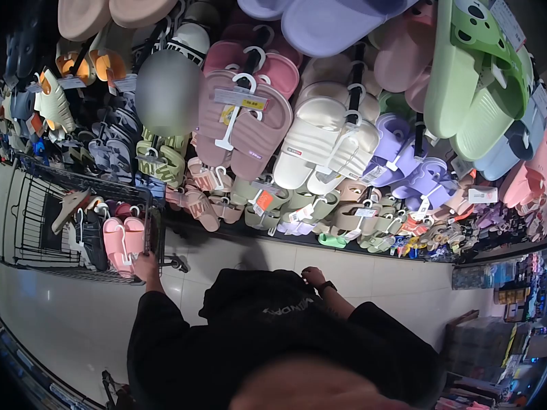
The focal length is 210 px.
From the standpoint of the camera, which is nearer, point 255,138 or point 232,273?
point 255,138

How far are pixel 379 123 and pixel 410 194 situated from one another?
350mm

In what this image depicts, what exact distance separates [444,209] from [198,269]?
1.42 m

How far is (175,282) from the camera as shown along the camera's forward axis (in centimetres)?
129.4

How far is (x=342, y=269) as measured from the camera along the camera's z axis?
1.64 metres

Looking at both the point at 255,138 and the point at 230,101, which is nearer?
the point at 230,101

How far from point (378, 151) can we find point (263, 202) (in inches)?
16.67

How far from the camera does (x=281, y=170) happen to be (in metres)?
0.50

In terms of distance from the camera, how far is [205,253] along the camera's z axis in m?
1.34

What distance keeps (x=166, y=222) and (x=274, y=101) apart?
3.717ft

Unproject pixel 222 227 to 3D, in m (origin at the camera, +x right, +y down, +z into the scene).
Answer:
(-0.315, 0.141, 1.273)

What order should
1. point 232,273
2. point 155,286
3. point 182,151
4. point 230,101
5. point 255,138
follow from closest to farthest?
1. point 230,101
2. point 255,138
3. point 155,286
4. point 232,273
5. point 182,151

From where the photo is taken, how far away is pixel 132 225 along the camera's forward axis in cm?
64.9

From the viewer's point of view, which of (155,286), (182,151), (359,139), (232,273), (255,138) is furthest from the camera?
(182,151)

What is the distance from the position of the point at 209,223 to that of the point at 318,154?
78.2cm

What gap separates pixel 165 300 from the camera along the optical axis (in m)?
0.43

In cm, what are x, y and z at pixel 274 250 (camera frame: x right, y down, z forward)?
(0.5, 33.1, 151.5)

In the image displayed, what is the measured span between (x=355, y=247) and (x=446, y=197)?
1.07m

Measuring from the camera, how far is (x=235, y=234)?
1338 mm

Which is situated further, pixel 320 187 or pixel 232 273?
pixel 232 273

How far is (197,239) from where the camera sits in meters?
1.33

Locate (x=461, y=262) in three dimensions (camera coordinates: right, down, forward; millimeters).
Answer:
(2142, 682, 1605)

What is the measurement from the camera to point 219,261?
1.35m
